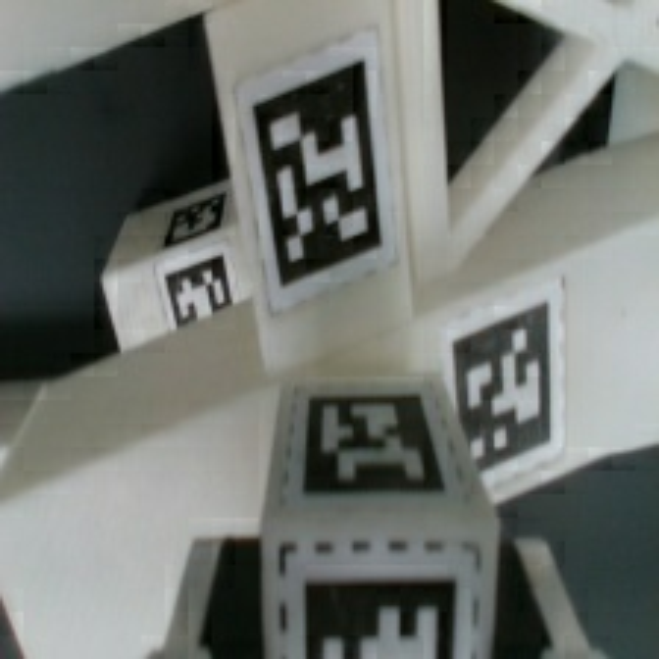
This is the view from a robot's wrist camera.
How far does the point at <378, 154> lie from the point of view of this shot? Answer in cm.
~8.7 cm
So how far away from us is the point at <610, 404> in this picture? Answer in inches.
~4.0 in
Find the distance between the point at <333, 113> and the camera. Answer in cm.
~8.4 cm
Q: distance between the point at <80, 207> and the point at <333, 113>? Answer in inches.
~5.5 in
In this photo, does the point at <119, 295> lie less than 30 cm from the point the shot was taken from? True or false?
True
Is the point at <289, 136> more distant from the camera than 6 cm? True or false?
True
